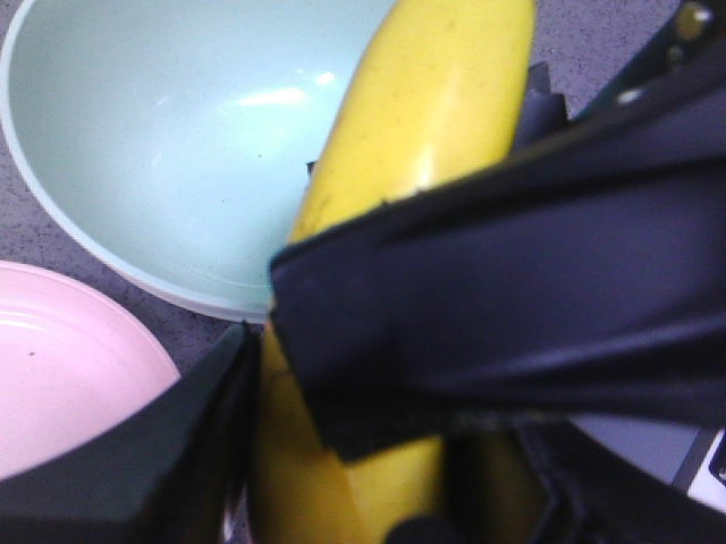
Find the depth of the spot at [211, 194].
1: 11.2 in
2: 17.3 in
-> 1
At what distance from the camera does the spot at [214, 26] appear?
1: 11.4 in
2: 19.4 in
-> 1
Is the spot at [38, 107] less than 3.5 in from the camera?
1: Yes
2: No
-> 2
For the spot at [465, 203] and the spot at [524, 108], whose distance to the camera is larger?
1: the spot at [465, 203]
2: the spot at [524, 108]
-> 2
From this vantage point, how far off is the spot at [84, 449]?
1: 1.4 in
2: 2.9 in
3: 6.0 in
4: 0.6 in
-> 2
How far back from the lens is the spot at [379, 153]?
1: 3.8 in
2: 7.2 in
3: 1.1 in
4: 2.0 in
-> 1
